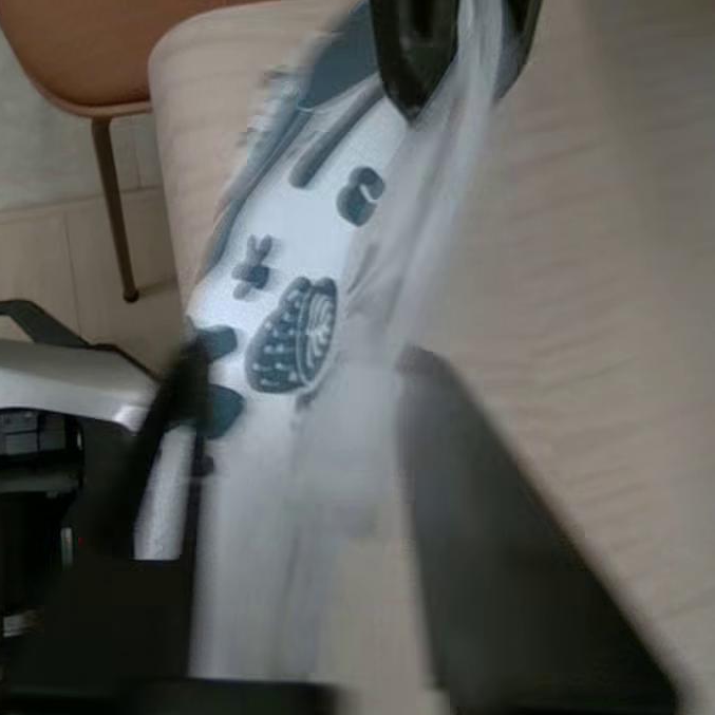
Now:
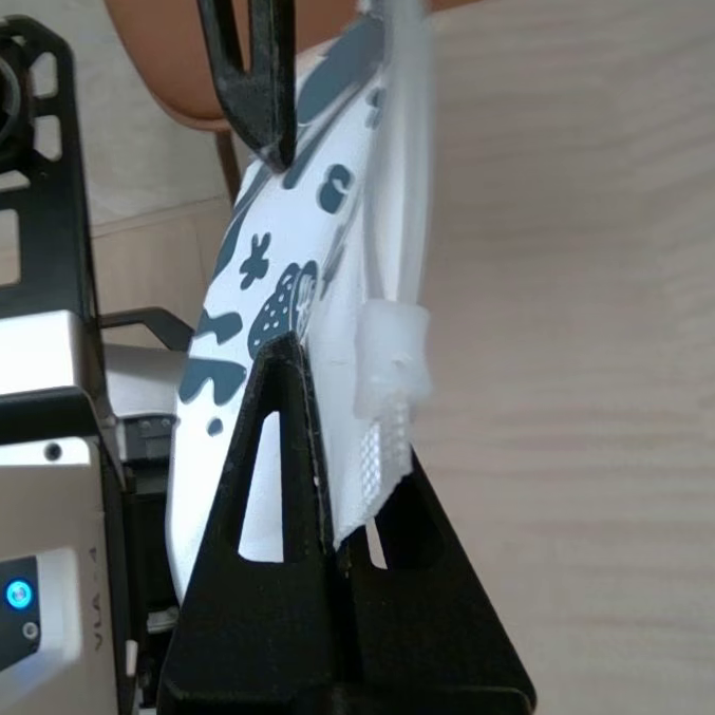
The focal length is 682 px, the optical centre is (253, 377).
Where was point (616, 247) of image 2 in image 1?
[464, 217]
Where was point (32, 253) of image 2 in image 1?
out of view
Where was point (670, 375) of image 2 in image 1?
[507, 330]
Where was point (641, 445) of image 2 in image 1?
[483, 390]
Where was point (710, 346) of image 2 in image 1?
[539, 306]
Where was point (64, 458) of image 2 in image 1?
out of view
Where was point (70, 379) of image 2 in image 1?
out of view
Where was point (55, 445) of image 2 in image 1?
out of view
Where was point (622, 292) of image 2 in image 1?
[468, 256]
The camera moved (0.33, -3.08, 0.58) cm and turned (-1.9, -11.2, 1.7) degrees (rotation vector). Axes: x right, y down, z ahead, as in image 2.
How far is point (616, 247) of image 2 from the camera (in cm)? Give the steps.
Match in image 1: (464, 217)
Lens distortion: small
Without the rotation = (464, 217) rotated by (1.9, 11.2, -1.7) degrees = (618, 169)
Shift in y = 169 - 247 = -78 px
Pixels from centre = 169 - 377 = -208 px
Depth = (focal length * move down - pixels from centre * move ahead) / shift = (682 * (-3.08) - (-208) * 0.58) / (-78) = (-2100.56 - (-120.64)) / (-78) = -1979.92 / (-78) = 25.4 cm
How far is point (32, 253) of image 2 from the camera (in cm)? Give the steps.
Match in image 1: out of view, so can't triangulate
Estimated depth: about 47.3 cm
